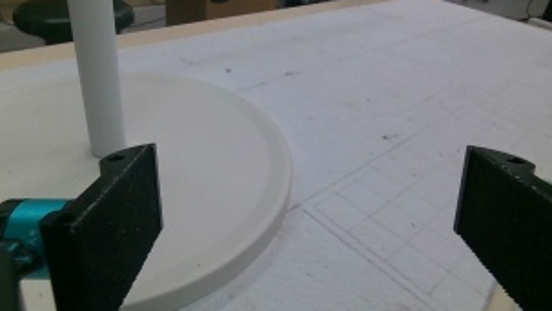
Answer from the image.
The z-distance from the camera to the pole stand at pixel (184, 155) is 22.5 cm.
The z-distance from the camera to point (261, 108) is 30.6 cm.
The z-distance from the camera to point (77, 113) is 24.8 cm.
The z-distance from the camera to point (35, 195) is 18.5 cm.
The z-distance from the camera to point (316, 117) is 30.3 cm.
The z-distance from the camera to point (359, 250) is 19.7 cm.
